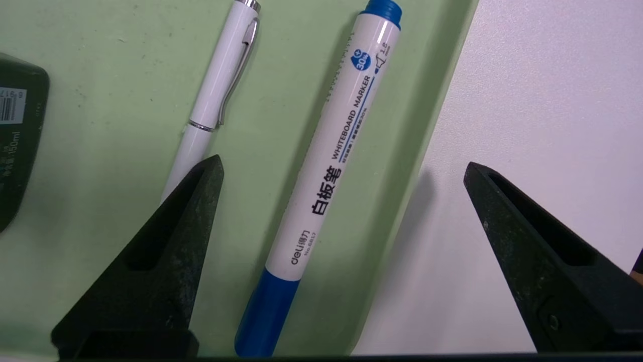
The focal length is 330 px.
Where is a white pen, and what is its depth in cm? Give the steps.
Position in the image: (213, 100)
Edge pixels: (196, 97), (225, 107)
Size in the image = √((225 − 196)² + (107 − 97)²) = 31 px
True size ≈ 1.1 cm
Distance = focal length × true size / size in the image = 330 × 1.1 / 31 = 11.7 cm
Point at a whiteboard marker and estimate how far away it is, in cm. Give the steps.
Position in the image: (326, 170)
Edge pixels: (299, 171), (337, 186)
Size in the image = √((337 − 299)² + (186 − 171)²) = 41 px
True size ≈ 1.5 cm
Distance = focal length × true size / size in the image = 330 × 1.5 / 41 = 12.1 cm
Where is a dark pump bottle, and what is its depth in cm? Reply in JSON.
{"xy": [19, 140], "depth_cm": 10.3}
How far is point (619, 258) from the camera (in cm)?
16.4
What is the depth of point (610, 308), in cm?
6.3
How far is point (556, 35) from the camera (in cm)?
13.5
